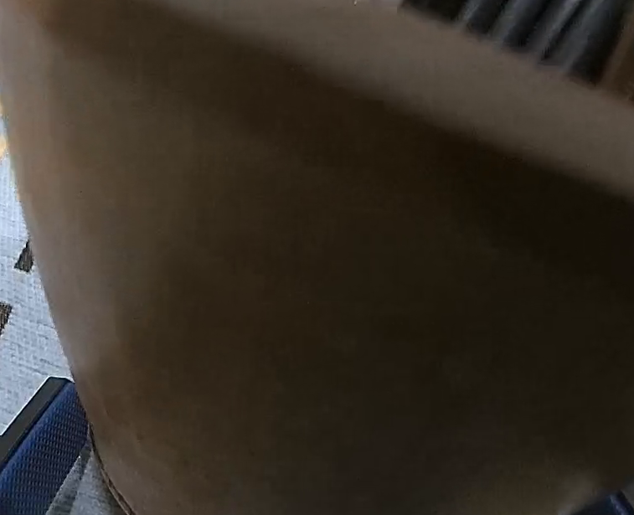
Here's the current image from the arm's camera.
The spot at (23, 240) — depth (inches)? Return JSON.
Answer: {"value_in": 5.9}
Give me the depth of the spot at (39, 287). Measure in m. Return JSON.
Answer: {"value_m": 0.141}
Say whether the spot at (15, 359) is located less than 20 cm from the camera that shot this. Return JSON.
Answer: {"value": true}
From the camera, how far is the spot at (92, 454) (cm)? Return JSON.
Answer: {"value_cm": 10.7}
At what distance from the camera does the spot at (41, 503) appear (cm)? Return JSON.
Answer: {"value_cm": 8.0}
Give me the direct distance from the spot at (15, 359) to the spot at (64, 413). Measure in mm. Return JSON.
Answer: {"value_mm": 46}
